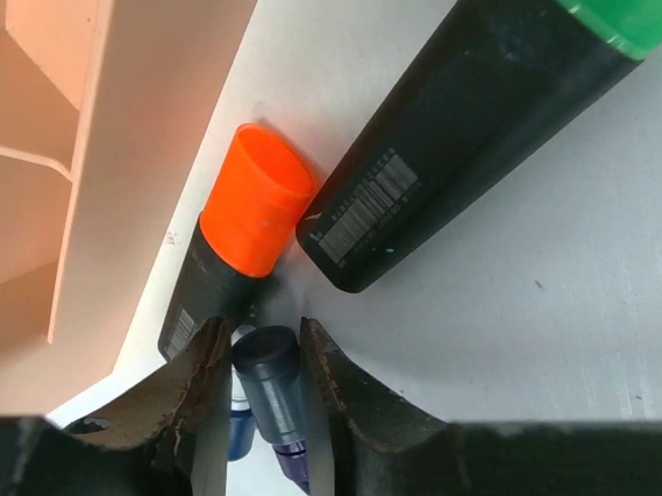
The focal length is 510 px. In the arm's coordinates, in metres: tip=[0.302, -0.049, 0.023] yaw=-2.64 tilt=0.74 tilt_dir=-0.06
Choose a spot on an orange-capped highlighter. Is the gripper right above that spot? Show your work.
Orange-capped highlighter: pixel (262, 192)
Spot straight below the gripper: (269, 329)
Error right in the image ≈ 0.004 m
Error up in the image ≈ 0.045 m
Image right, in the arm's axes = (cos(yaw), sin(yaw)) = (cos(-2.64), sin(-2.64)) = (-0.877, -0.481)
Image up, in the arm's axes = (-sin(yaw), cos(yaw)) = (0.481, -0.877)
Move = error right * image right + error up * image up = 0.004 * (-0.877, -0.481) + 0.045 * (0.481, -0.877) = (0.018, -0.041) m
Goal = tip + move = (0.302, -0.049) + (0.018, -0.041) = (0.320, -0.090) m
Distance to move = sqrt(0.018^2 + (-0.041)^2) = 0.045 m
Lined up (within 0.02 m)? 0.045 >= 0.02, so no
